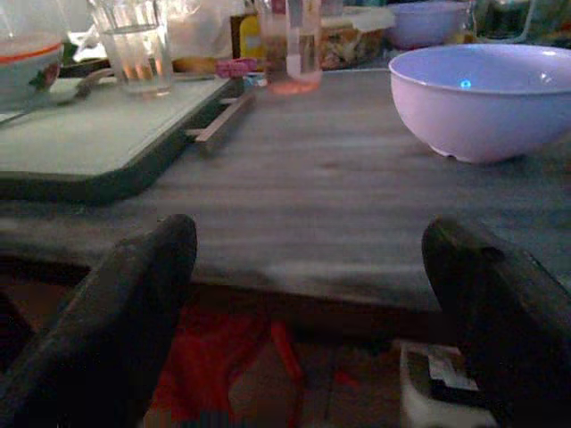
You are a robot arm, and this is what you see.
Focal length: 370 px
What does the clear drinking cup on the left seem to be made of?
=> Clear glass or plastic
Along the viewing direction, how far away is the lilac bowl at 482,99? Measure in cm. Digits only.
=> 20.7
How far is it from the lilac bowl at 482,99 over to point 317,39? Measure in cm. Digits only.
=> 27.8
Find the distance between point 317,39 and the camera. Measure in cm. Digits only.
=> 43.2
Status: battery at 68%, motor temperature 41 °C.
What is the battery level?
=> 68%
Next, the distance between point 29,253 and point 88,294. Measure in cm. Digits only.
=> 20.0
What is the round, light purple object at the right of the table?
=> A bowl
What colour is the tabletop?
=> The tabletop is grey with streaks in it.
